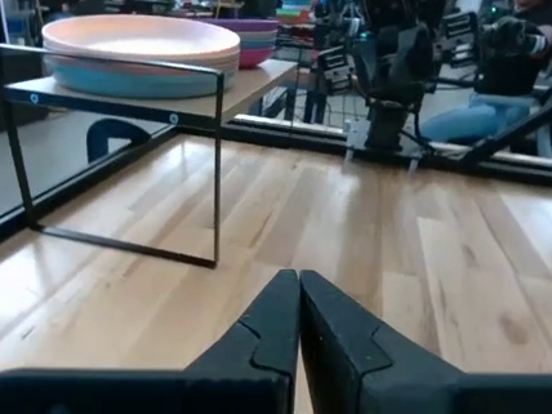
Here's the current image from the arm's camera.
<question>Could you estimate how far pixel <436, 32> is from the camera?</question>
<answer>About 477mm.</answer>
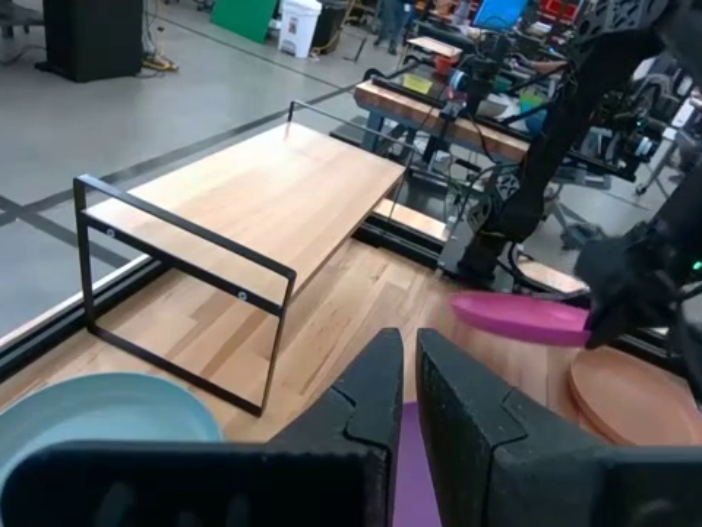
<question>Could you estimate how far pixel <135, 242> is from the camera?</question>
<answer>About 406mm.</answer>
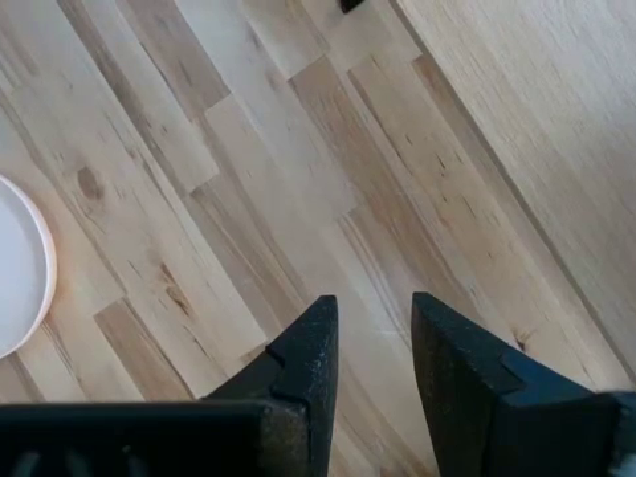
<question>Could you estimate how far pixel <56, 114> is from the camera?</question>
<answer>About 391mm.</answer>
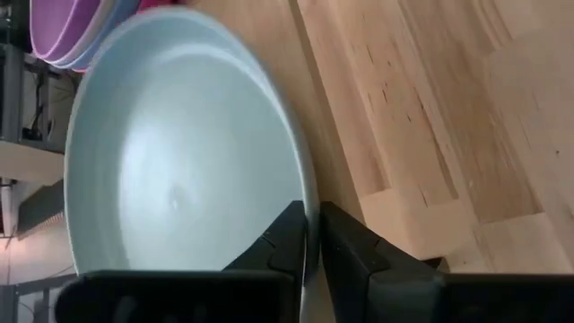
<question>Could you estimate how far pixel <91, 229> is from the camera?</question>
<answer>About 176mm.</answer>
